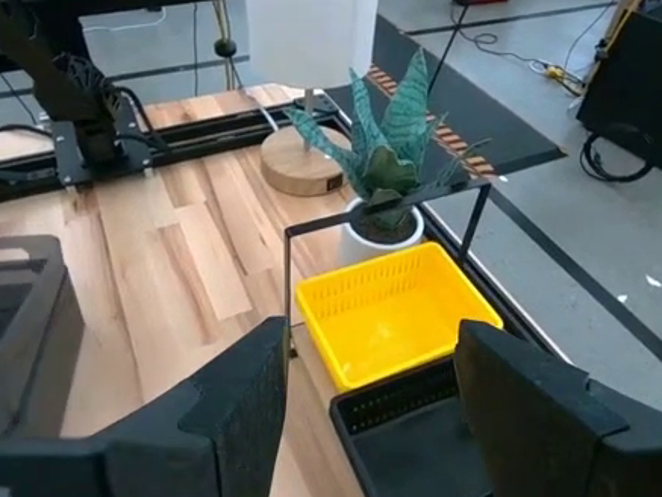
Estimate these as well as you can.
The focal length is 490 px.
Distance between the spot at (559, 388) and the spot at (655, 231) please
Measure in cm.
233.9

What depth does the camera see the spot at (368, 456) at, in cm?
39.9

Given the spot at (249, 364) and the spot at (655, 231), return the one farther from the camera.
spot at (655, 231)

